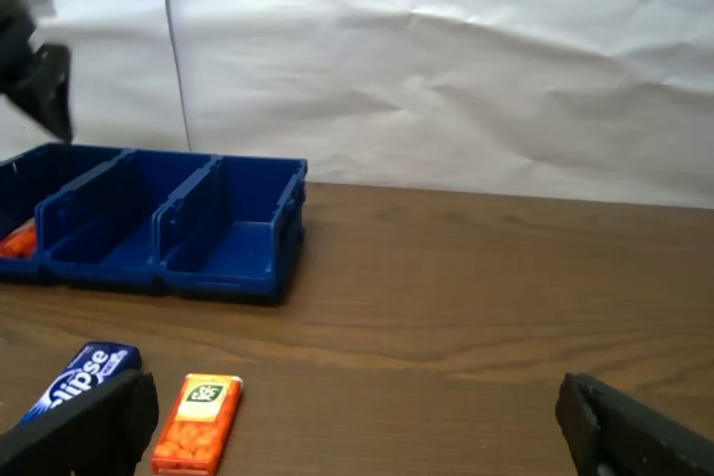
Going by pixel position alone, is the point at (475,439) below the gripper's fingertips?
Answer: Yes.
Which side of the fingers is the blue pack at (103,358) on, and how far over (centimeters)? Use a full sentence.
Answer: I need to move sideways to line up with the blue pack at (103,358), and the move is 17.4 centimeters left.
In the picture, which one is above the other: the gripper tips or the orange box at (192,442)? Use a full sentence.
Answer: The gripper tips appear above the orange box at (192,442) in the picture.
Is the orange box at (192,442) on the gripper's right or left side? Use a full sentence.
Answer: Compared with the jaws, the orange box at (192,442) is off to the left.
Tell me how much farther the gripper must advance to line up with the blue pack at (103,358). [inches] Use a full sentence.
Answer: The fingertips would draw level with the blue pack at (103,358) after a forward move of 5.5 inches.
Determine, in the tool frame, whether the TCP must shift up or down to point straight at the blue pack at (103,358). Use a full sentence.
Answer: To aim directly at the blue pack at (103,358), the end effector must shift, in its own frame, down.
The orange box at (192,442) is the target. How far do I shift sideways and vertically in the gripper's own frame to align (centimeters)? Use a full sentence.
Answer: The alignment correction needed for the orange box at (192,442) in the gripper frame is 10.0 centimeters left and 14.7 centimeters down.
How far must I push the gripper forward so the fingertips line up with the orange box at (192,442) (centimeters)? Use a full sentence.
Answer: The axial distance from the jaws to the orange box at (192,442) is 9.0 centimeters.
